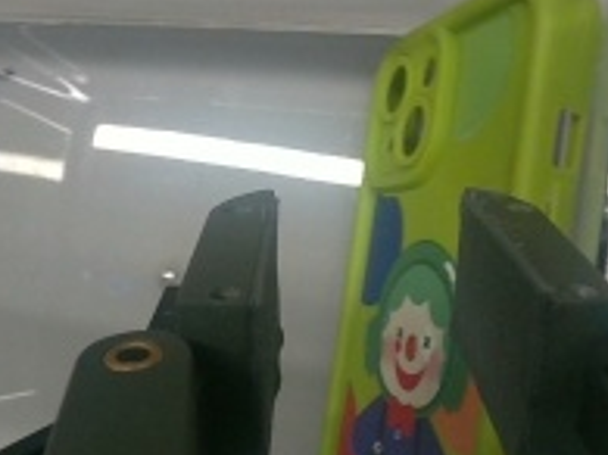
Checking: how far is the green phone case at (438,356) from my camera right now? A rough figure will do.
Around 6 in
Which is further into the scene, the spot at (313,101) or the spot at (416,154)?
The spot at (313,101)
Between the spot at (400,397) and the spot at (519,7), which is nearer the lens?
The spot at (519,7)
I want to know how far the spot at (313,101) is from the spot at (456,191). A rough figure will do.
Around 3 in
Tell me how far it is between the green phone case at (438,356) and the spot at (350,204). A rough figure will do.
Around 3 in
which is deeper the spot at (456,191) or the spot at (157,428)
The spot at (456,191)
